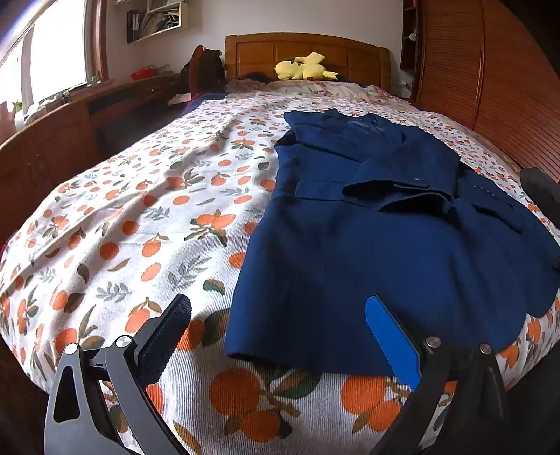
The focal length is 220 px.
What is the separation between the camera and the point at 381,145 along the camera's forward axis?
1.295 feet

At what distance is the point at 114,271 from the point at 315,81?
5.637 feet

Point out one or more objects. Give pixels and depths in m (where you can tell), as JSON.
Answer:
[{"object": "wooden headboard", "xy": [306, 50]}, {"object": "bed", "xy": [140, 210], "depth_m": 0.210}]

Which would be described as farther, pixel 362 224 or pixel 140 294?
pixel 362 224

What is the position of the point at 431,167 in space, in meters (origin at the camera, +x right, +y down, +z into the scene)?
(0.261, -0.116, 0.285)

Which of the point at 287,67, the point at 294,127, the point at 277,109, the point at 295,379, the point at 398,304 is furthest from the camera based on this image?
the point at 287,67

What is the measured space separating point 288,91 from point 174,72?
1.227m

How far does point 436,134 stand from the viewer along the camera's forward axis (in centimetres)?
59.1

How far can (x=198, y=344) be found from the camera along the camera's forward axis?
0.325ft

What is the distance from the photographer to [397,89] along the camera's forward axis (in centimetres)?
150.7

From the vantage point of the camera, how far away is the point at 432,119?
0.736 metres

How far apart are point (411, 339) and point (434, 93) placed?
1.801m

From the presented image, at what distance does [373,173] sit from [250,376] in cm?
23.9

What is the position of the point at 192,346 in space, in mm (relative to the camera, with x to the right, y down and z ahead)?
(-46, 59, 98)

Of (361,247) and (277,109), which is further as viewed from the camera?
(277,109)

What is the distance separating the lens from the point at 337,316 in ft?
0.349

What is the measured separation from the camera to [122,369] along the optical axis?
0.047 meters

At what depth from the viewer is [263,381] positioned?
0.289 ft
